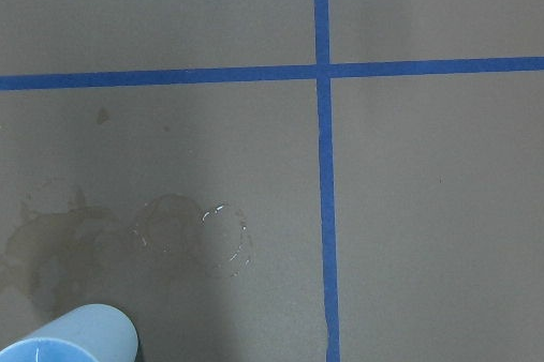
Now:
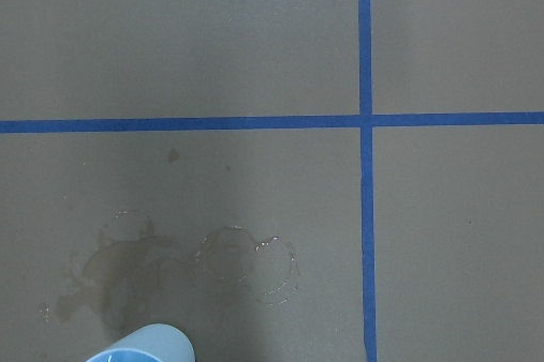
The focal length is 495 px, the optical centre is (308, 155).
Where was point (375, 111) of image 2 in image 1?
[333, 60]
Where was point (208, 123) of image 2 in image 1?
[142, 77]
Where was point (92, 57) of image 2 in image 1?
[2, 1]
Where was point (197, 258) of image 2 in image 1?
[136, 230]
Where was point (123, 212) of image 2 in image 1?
[49, 181]
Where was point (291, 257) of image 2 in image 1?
[242, 226]
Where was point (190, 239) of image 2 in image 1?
[127, 209]
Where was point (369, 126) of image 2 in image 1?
[327, 77]
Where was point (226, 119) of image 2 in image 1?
[163, 72]
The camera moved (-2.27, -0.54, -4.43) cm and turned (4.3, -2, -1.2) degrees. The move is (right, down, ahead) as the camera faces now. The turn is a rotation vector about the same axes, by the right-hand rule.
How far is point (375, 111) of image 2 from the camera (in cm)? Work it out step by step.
In image 1: (333, 60)
Lens distortion: small
With the camera's turn undone = (333, 60) rotated by (-4.3, 2, 1.2) degrees = (352, 99)
Parallax in x = 352 - 375 = -23 px
Pixels from centre = 352 - 308 = 44 px
Depth = (focal length * move right - pixels from centre * move ahead) / parallax = (495 * (-2.27) - 44 * (-4.43)) / (-23) = (-1123.65 - (-194.92)) / (-23) = -928.73 / (-23) = 40.4 cm
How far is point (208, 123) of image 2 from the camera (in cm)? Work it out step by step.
In image 1: (142, 77)
Lens distortion: small
With the camera's turn undone = (142, 77) rotated by (-4.3, 2, 1.2) degrees = (164, 112)
Parallax in x = 164 - 208 = -44 px
Pixels from centre = 164 - 308 = -144 px
Depth = (focal length * move right - pixels from centre * move ahead) / parallax = (495 * (-2.27) - (-144) * (-4.43)) / (-44) = (-1123.65 - 637.92) / (-44) = -1761.57 / (-44) = 40.0 cm
